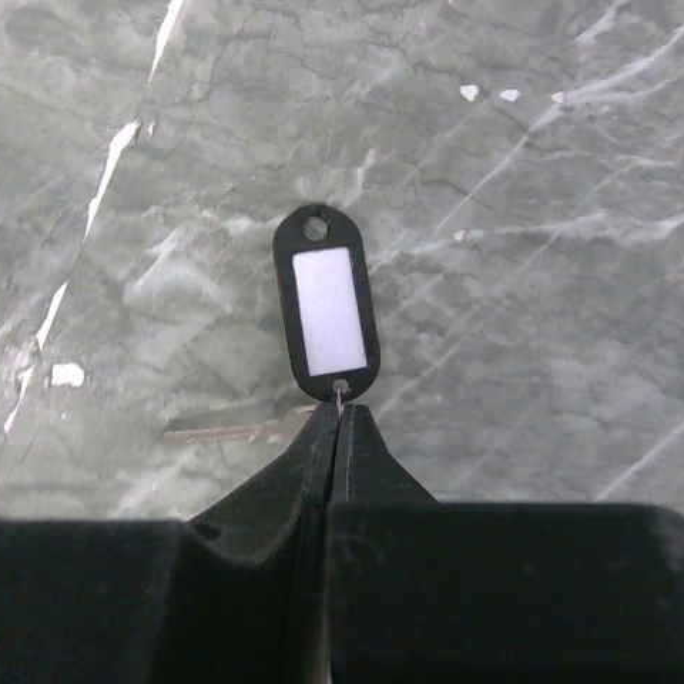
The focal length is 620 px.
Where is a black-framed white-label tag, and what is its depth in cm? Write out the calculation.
Position in the image: (318, 238)
Endpoints: (283, 309), (371, 296)
Size in pixels = sqrt((371 - 283)^2 + (309 - 296)^2) = 89 px
Real size ≈ 2.2 cm
Distance from the camera = focal length * real size / size in pixels = 620 * 2.2 / 89 = 15.3 cm
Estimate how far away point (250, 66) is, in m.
0.141
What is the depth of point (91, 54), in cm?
13.4
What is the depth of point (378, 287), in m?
0.163
